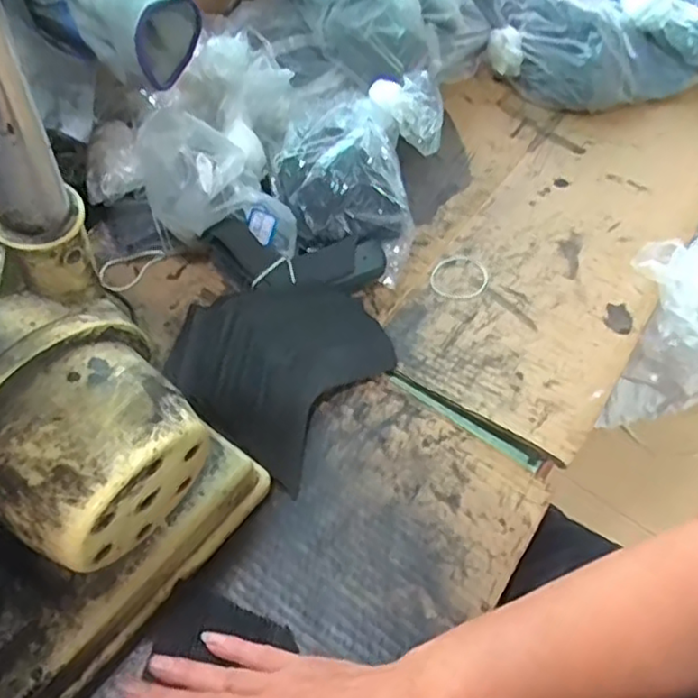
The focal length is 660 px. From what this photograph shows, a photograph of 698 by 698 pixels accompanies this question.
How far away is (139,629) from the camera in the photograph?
1.347 feet

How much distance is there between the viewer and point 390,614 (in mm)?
454

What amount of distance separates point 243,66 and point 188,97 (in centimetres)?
6.8

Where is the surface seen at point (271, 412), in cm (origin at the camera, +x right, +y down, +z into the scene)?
(-5.9, 4.9, 50.7)

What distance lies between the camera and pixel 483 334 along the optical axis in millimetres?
584

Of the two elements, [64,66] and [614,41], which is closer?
[64,66]

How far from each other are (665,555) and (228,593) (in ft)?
0.897

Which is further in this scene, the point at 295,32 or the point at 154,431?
the point at 295,32

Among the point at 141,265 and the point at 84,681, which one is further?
the point at 141,265

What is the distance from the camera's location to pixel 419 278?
629 mm

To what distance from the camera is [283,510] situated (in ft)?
1.596

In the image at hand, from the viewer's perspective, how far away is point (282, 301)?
546 mm

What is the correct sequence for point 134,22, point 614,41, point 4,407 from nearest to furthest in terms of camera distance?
point 4,407
point 134,22
point 614,41

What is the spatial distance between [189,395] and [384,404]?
0.157m

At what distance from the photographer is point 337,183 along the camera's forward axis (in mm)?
578

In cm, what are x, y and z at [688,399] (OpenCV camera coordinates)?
(69.7, 10.5, 135.8)

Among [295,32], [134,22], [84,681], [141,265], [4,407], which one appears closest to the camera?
[4,407]

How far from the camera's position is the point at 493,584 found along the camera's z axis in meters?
0.473

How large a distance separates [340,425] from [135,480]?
0.806 ft

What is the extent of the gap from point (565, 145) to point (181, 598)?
63.0 cm

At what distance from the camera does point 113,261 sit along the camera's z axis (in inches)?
23.22

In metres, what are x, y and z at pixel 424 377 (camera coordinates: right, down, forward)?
(0.063, 0.024, 0.556)

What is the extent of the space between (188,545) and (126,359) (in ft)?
0.494
